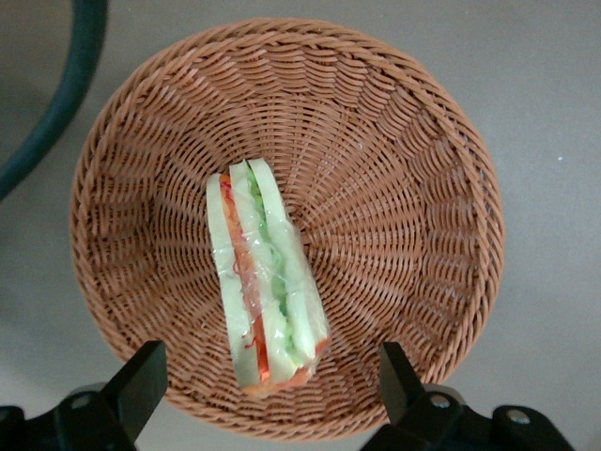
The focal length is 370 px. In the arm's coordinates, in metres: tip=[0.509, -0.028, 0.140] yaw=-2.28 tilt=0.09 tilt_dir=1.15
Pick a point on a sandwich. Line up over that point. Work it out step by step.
Sandwich: pixel (265, 277)
Where the gripper would land: (285, 316)
Gap right in the image ≈ -0.012 m
Gap up in the image ≈ 0.017 m
Image right, in the arm's axes = (cos(yaw), sin(yaw)) = (cos(-2.28), sin(-2.28)) = (-0.651, -0.759)
Image up, in the arm's axes = (-sin(yaw), cos(yaw)) = (0.759, -0.651)
Move = gap right * image right + gap up * image up = -0.012 * (-0.651, -0.759) + 0.017 * (0.759, -0.651) = (0.021, -0.002) m
New position = tip + move = (0.509, -0.028) + (0.021, -0.002) = (0.530, -0.030) m
Length of the move = sqrt(0.021^2 + (-0.002)^2) = 0.021 m
Lined up before the move (within 0.02 m)? 0.021 >= 0.02, so no
